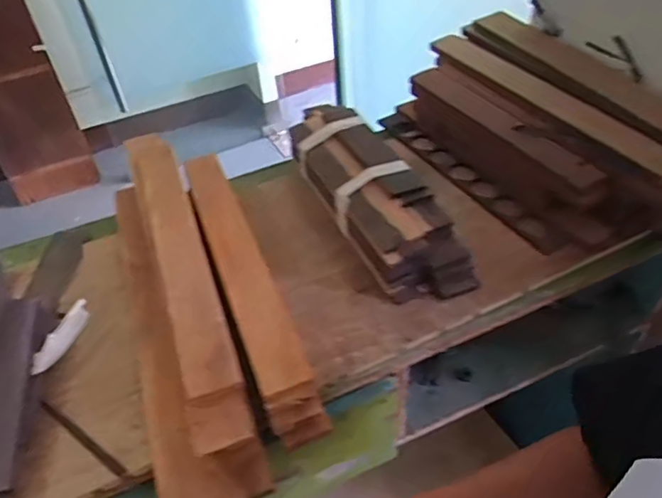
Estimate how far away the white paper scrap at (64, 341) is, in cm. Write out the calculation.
Edge pixels: (86, 308), (31, 373)
Real size ≈ 10.5 cm
Apparent size = √((86 − 31)² + (373 − 308)²) = 85 px
Focal length ≈ 530 px
Distance from the camera = focal length × real size / apparent size = 530 × 10.5 / 85 = 65.5 cm
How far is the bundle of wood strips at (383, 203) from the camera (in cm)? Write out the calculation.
Edge pixels: (310, 107), (449, 297)
Real size ≈ 34.4 cm
Apparent size = √((449 − 310)² + (297 − 107)²) = 235 px
Distance from the camera = focal length × real size / apparent size = 530 × 34.4 / 235 = 77.6 cm
